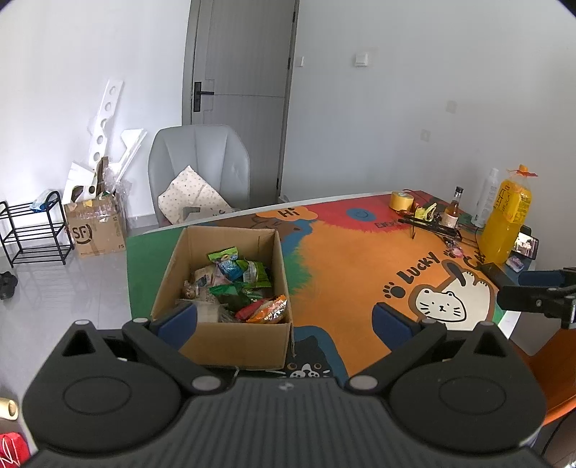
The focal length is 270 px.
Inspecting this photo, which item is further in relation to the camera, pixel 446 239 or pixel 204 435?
pixel 446 239

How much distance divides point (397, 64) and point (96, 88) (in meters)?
1.905

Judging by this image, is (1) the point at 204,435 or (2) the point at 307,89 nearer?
(1) the point at 204,435

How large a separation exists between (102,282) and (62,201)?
0.713m

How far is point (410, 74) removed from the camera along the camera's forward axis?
1033mm

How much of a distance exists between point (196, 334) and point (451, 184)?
117.9 cm

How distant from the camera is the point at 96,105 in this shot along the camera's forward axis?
134.0cm

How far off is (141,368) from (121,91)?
80.40 inches

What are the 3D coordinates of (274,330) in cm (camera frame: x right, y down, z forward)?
(-1.1, 9.5, 27.3)

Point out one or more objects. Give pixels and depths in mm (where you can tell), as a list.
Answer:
- open cardboard box [234, 338]: 273 mm
- yellow juice bottle [508, 223]: 549 mm
- tape roll [402, 201]: 821 mm
- grey chair [198, 169]: 1183 mm
- black rack [432, 229]: 736 mm
- small glass bottle [454, 212]

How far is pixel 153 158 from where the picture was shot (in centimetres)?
100.8

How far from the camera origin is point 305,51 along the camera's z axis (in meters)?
1.693

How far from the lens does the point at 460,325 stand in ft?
1.335

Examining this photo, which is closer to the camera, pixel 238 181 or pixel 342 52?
pixel 238 181

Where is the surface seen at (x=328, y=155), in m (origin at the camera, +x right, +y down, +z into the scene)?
(0.299, -0.584, 1.753)

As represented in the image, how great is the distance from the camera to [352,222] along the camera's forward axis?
732 millimetres

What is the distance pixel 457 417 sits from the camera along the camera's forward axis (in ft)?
0.131

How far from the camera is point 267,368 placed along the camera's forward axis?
0.315 metres
